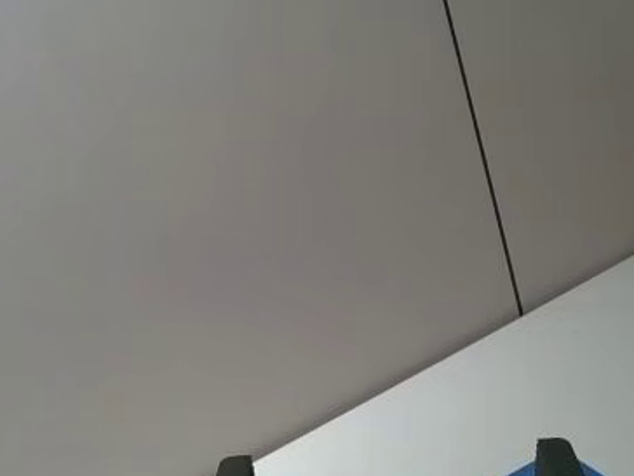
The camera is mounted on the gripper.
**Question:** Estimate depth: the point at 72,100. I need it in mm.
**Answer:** Looks like 467 millimetres.

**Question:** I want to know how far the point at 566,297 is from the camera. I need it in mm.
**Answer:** 642 millimetres.

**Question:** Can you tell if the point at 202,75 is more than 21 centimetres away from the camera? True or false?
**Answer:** True

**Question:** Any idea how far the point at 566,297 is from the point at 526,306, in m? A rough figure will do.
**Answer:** ~0.04 metres

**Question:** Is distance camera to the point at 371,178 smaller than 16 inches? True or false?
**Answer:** False

